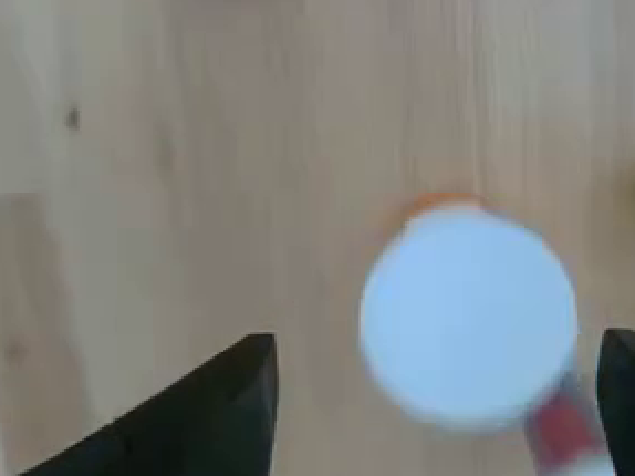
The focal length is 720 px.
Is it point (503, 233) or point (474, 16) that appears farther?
point (474, 16)

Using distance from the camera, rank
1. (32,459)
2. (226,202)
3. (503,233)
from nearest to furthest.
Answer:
(503,233) → (226,202) → (32,459)

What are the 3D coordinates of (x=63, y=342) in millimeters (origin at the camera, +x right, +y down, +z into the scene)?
(-96, 40, 284)

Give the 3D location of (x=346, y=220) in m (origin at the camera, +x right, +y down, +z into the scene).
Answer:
(0.009, -0.005, 0.213)

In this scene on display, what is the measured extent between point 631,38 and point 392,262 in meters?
0.102

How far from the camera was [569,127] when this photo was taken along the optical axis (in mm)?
199

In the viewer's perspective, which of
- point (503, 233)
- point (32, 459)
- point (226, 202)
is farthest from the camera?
point (32, 459)

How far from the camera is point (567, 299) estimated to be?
147 mm

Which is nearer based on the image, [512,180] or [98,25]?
[512,180]

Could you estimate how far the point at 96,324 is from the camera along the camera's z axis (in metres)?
0.280

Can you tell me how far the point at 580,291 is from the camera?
0.207m

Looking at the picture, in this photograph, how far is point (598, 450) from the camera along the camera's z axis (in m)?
0.169

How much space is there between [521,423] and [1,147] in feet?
0.676

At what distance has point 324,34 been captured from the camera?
0.204 metres

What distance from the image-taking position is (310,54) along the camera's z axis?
0.205 m

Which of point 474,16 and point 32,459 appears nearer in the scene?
point 474,16

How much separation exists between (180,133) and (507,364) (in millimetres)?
155

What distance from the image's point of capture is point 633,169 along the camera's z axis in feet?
0.651

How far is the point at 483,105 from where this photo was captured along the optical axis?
20.1 centimetres

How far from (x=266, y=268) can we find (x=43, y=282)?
10.6cm

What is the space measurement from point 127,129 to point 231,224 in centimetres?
7.0

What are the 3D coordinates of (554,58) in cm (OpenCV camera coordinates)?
(6.6, -5.0, 19.6)
